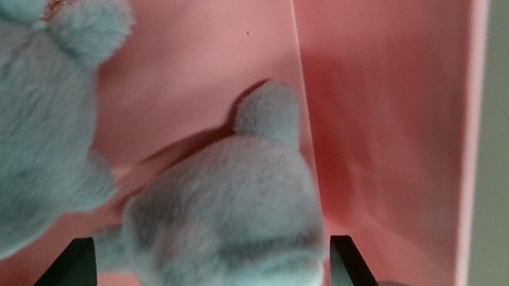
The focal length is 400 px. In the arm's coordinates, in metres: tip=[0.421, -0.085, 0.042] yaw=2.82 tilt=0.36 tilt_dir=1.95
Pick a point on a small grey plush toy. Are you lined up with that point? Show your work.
Small grey plush toy: at (221, 240)
Where the gripper would land: (212, 243)
Offset right in the image ≈ 0.000 m
Offset up in the image ≈ 0.020 m
Image right, in the arm's axes = (cos(yaw), sin(yaw)) = (cos(2.82), sin(2.82)) = (-0.949, 0.316)
Image up, in the arm's axes = (-sin(yaw), cos(yaw)) = (-0.316, -0.949)
Move = offset right × image right + offset up × image up = 0.000 × (-0.949, 0.316) + 0.020 × (-0.316, -0.949) = (-0.006, -0.019) m
Target = tip + move = (0.421, -0.085) + (-0.006, -0.019) = (0.415, -0.104) m
Distance to move = √((-0.006)² + (-0.019)²) = 0.01992 m
Lined up (within 0.02 m)? 0.01992 < 0.02, so yes
